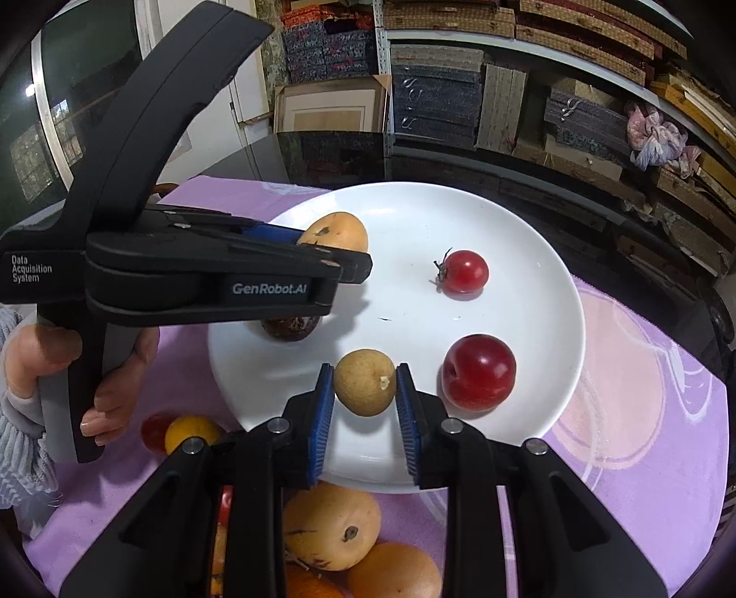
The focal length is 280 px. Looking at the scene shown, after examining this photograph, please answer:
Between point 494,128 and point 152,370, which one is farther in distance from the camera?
point 494,128

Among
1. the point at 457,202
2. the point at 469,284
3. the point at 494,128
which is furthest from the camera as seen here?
the point at 494,128

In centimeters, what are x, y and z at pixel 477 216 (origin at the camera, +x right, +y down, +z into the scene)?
(10.3, -7.8, 23.3)

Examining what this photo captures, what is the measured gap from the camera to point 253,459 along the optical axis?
0.060 m

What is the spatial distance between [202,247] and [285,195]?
31.6 centimetres

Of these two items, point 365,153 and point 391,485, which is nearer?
point 391,485

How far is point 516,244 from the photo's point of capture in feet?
0.678

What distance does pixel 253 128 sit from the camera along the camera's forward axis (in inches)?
49.16

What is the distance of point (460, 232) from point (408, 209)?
5.5 cm

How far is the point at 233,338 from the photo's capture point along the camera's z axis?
0.550 feet

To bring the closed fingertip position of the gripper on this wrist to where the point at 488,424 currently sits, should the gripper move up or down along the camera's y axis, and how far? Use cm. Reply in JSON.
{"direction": "down", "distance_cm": 2.8}

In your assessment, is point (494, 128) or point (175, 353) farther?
point (494, 128)

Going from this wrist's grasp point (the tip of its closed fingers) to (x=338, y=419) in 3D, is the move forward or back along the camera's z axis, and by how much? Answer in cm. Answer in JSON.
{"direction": "forward", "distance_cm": 2.0}

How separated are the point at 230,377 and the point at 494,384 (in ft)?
0.457

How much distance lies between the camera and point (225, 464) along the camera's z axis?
0.209 ft

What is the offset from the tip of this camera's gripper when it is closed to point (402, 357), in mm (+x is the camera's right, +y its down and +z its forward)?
(23, -3, 43)

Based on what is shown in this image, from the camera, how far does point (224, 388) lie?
0.134 metres

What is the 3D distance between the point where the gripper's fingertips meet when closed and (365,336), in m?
0.057

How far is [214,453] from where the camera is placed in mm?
68

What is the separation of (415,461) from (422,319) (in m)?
0.127

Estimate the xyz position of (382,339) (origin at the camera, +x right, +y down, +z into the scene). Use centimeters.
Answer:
(1.3, 2.3, 18.2)

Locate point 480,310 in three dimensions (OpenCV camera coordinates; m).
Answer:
(0.083, 0.005, 0.189)

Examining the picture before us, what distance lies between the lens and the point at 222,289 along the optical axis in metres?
0.069

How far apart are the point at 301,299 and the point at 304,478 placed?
55 millimetres

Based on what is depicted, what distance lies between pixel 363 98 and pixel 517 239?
117.0 cm

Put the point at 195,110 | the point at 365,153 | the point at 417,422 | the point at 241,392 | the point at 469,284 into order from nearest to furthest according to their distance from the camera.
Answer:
the point at 195,110, the point at 417,422, the point at 241,392, the point at 469,284, the point at 365,153

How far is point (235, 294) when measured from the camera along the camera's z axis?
72mm
